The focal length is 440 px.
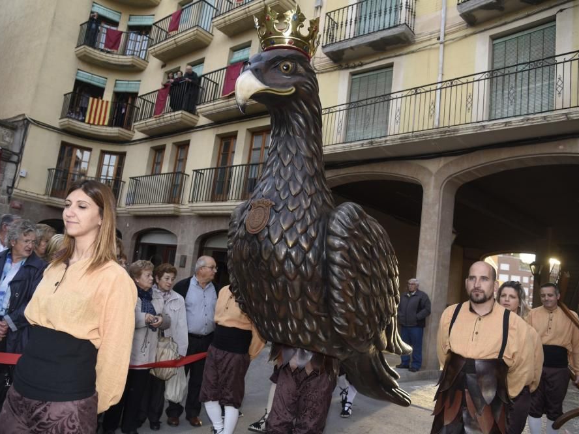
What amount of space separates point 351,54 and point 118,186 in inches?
357

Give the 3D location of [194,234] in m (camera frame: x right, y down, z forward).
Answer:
(-2.65, 0.50, 12.10)

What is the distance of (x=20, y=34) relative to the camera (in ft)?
49.7

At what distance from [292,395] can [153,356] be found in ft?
6.25

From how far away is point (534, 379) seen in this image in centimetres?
283

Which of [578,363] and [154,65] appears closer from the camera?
[578,363]

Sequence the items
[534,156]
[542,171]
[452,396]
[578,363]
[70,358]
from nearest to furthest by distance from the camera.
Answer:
[70,358], [452,396], [578,363], [534,156], [542,171]

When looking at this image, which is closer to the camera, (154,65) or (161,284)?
(161,284)

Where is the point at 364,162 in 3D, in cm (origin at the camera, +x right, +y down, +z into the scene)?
(160, -116, 936)

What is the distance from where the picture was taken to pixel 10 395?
5.47 feet

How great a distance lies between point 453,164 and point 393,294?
6.62 m

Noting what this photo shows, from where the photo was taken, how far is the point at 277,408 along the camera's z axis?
6.77 ft

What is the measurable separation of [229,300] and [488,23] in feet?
25.9

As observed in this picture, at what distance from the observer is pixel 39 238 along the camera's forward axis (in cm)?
356

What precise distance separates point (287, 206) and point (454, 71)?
7832 mm

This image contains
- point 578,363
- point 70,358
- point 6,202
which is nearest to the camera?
point 70,358

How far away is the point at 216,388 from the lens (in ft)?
10.1

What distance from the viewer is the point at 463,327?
2686 millimetres

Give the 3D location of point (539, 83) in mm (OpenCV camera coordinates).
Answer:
(4364, -2340, 7738)

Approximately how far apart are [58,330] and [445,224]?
7.77 m

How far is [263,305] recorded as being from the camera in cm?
207

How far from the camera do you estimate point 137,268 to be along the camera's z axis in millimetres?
3677

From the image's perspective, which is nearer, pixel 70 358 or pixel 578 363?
pixel 70 358
